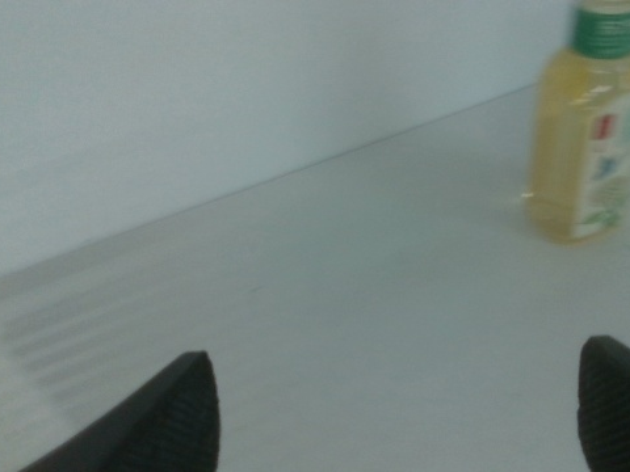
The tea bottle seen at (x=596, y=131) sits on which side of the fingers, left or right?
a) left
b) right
b)
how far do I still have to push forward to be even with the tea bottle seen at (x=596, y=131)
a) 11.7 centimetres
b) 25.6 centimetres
b)
